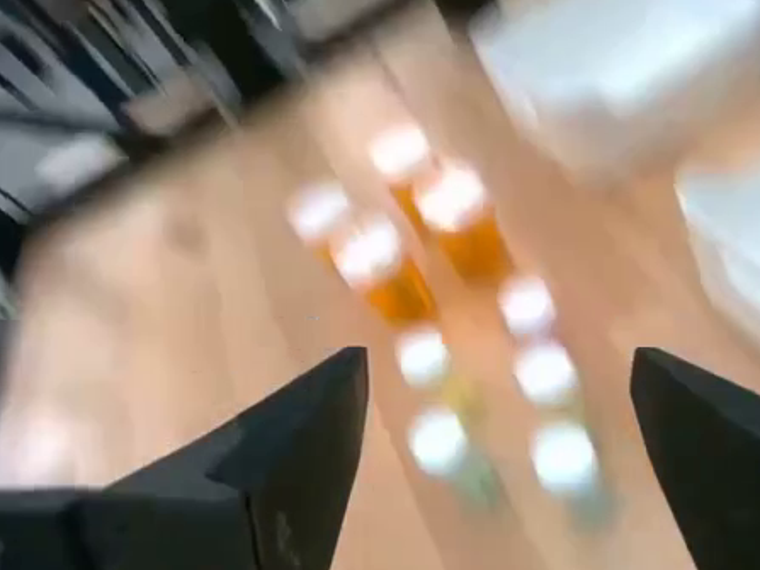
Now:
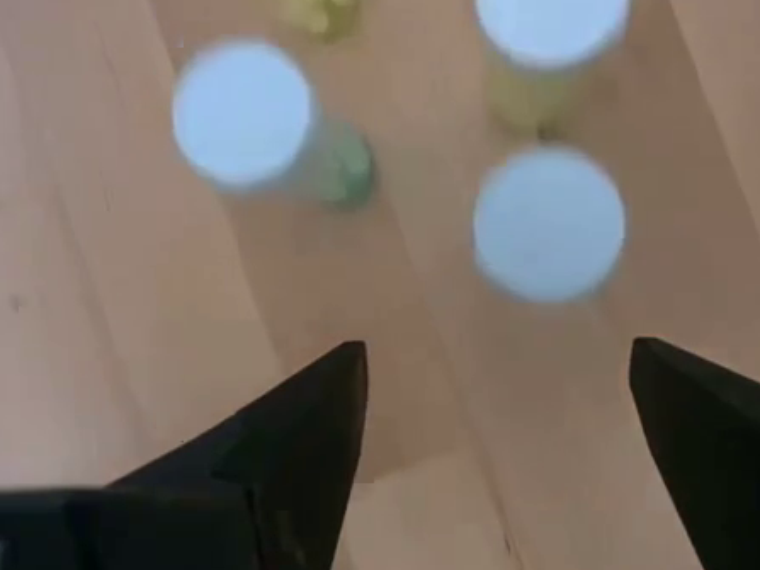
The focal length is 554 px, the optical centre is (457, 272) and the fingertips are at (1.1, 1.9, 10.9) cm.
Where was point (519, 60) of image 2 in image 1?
[535, 398]
